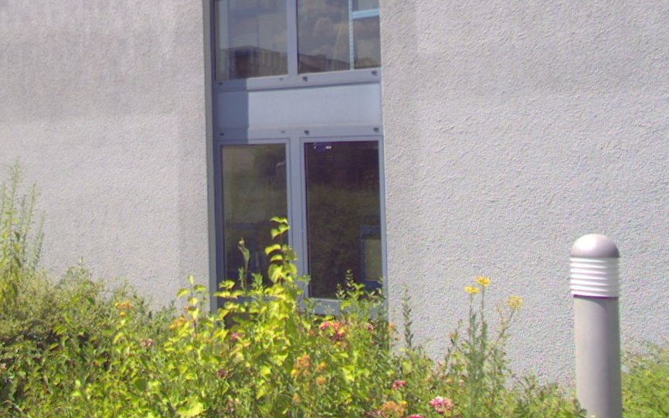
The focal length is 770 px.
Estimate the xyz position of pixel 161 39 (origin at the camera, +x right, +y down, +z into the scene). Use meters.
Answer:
(-1.84, -1.77, 8.08)

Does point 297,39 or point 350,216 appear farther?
point 350,216

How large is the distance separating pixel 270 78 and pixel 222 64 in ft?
2.51

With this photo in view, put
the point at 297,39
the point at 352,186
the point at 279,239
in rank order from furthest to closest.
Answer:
the point at 352,186 → the point at 279,239 → the point at 297,39

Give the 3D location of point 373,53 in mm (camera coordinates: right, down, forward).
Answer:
(380, -1477, 7701)

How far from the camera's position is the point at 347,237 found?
1138 centimetres

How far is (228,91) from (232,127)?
38 cm

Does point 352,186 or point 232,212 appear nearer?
point 232,212

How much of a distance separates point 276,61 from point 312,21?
0.75 metres

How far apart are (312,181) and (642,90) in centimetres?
296

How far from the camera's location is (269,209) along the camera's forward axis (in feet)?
28.3

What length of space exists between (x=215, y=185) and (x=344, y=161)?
10.5 feet

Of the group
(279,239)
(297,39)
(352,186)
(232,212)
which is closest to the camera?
(297,39)

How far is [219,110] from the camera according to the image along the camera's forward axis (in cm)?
811

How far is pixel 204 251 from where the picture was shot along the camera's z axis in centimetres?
808

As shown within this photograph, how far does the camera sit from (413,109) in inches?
286

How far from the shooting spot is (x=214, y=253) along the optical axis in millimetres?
8152

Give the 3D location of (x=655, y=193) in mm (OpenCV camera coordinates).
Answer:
(2457, -139, 6696)

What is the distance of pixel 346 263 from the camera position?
34.7 feet

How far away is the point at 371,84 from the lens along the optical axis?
753 cm

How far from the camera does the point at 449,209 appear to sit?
7.22 metres

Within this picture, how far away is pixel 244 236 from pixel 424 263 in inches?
95.6

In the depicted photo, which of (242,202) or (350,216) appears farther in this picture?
(350,216)
